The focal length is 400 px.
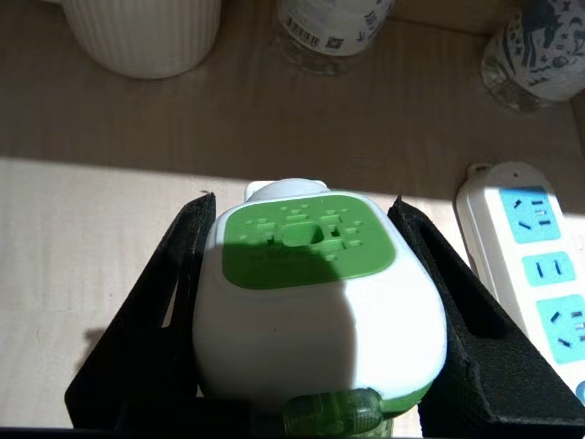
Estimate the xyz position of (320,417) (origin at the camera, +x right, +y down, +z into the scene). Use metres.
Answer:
(0.004, 0.032, 0.064)

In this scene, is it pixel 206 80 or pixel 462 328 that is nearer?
pixel 462 328

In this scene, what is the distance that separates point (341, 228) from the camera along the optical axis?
0.085m

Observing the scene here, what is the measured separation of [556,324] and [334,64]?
0.649 feet

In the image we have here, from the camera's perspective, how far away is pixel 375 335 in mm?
68

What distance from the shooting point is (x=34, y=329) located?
18.1 cm

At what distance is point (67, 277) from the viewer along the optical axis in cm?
19.1

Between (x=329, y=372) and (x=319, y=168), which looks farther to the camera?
(x=319, y=168)

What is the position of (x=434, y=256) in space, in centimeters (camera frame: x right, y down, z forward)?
(3.3, 0.9, 9.5)

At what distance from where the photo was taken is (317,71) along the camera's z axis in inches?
10.39

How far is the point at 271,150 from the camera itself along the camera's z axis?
9.56 inches

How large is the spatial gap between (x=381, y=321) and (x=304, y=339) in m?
0.014

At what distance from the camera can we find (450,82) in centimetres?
29.6

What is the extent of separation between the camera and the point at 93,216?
204 mm

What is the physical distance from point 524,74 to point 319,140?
0.485 ft

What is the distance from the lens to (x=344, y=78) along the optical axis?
274mm

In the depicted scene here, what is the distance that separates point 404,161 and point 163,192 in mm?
154

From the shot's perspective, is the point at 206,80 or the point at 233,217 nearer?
the point at 233,217

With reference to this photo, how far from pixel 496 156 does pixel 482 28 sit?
10.7 cm

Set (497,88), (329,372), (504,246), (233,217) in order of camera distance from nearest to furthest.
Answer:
(329,372), (233,217), (504,246), (497,88)

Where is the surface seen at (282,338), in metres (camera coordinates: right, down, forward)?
(-0.002, 0.020, 0.066)

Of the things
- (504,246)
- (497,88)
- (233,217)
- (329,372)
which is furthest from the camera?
(497,88)

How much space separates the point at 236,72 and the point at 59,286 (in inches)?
6.45
